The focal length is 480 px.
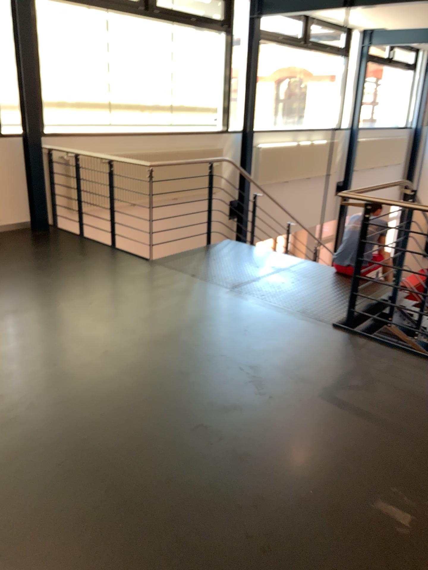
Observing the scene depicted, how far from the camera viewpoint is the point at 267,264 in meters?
4.89

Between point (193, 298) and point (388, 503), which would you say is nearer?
point (388, 503)

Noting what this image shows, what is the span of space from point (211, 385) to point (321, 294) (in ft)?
5.92

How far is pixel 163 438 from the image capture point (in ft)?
7.60

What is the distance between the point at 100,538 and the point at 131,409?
0.80 metres

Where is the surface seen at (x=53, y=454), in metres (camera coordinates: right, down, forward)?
(-0.73, 0.80, 2.19)

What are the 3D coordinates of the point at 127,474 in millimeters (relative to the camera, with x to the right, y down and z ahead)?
(-374, 852, 2084)

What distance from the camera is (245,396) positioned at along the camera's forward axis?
8.82 feet

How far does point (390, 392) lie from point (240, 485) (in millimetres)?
1187

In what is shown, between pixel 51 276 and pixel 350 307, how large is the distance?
8.63 ft

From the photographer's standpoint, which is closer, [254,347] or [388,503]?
[388,503]

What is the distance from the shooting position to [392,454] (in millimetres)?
2270

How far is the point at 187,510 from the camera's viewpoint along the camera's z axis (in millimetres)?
1918

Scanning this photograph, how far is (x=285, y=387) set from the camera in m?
2.79

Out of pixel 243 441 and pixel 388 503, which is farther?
pixel 243 441

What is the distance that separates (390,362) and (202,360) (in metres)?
1.22

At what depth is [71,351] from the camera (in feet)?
10.1

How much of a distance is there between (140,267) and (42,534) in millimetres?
3139

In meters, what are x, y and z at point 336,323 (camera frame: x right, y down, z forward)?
(0.95, 0.34, 3.67)

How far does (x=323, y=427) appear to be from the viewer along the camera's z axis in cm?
244

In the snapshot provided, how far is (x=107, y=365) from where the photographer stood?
295 centimetres

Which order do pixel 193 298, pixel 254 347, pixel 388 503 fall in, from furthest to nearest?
pixel 193 298, pixel 254 347, pixel 388 503

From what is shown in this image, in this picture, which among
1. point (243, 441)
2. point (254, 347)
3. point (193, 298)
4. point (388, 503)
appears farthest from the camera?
point (193, 298)
